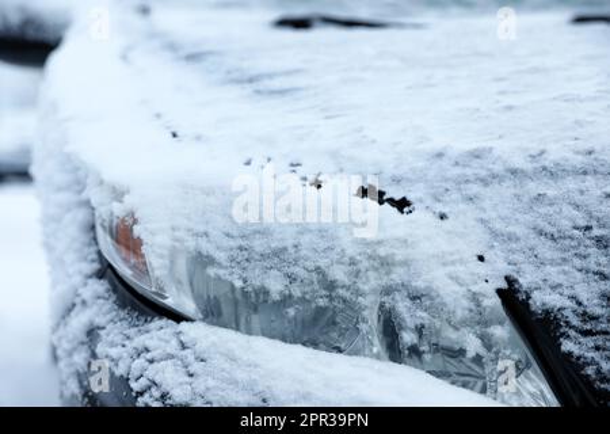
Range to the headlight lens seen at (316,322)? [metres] 1.046m
